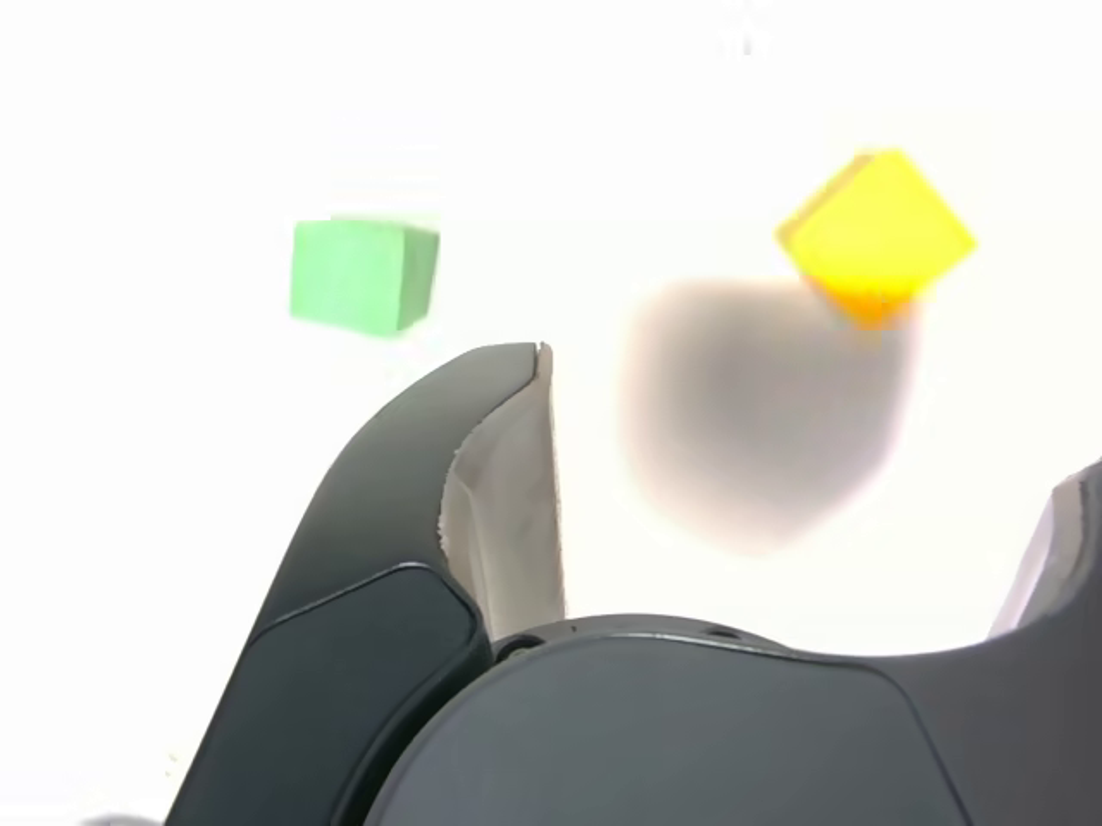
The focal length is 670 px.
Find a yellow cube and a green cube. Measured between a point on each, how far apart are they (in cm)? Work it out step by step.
Yellow cube: pixel (879, 229), depth: about 21.1 cm
Green cube: pixel (360, 272), depth: about 22.3 cm
Offset in the image plane: about 16.7 cm
Depth offset = 22.3 - 21.1 = 1.2 cm
Total distance = sqrt(offset in the image plane^2 + depth offset^2) = sqrt(16.7^2 + 1.2^2) = 16.7 cm
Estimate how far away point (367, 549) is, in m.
0.077
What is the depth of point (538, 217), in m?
0.242
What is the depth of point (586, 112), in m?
0.226
